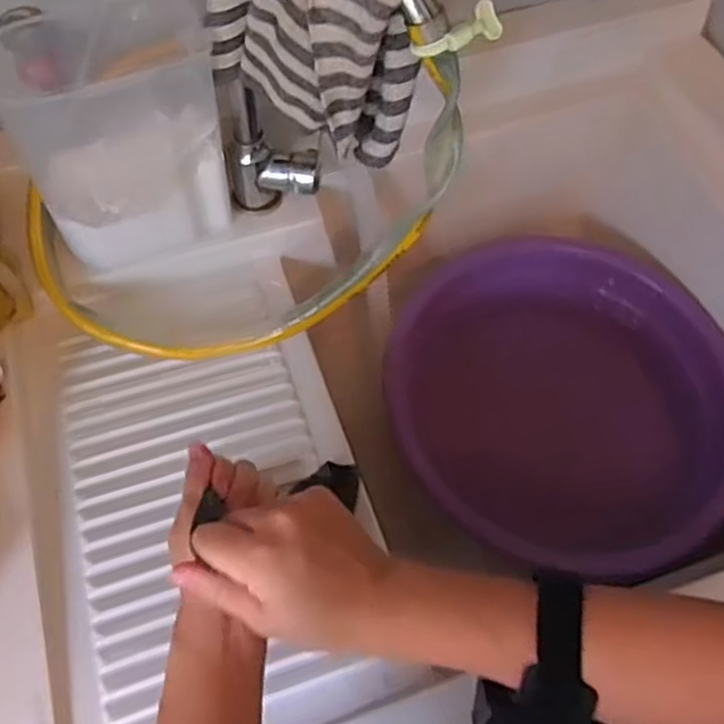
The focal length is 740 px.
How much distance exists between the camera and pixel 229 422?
62.0 centimetres

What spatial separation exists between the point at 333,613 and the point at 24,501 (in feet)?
0.95

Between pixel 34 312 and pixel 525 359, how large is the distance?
18.11 inches

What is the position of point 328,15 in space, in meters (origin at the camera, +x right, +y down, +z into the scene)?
(-0.021, -0.221, 0.452)

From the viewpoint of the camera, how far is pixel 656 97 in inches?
29.32

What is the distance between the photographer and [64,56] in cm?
59.7

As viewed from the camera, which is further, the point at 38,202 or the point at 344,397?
the point at 344,397

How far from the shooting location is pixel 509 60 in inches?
31.87

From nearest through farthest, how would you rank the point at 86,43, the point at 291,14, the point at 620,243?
1. the point at 291,14
2. the point at 86,43
3. the point at 620,243

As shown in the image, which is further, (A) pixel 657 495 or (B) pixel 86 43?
(A) pixel 657 495

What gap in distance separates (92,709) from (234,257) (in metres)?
0.38

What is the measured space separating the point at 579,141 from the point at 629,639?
0.60 metres

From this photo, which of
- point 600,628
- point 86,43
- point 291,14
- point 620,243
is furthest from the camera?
point 620,243

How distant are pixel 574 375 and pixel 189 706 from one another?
0.49 metres

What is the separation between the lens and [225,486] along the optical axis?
1.531ft

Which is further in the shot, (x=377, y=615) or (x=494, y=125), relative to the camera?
(x=494, y=125)

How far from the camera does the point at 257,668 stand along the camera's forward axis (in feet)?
1.36

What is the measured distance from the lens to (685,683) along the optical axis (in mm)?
361

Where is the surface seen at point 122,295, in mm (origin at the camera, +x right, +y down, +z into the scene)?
(-218, -61, 664)

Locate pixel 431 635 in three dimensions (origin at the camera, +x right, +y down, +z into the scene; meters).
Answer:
(0.035, 0.139, 0.395)

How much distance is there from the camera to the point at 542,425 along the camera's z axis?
0.73 m

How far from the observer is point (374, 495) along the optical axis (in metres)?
0.83

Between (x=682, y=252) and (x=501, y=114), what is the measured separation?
0.841 ft
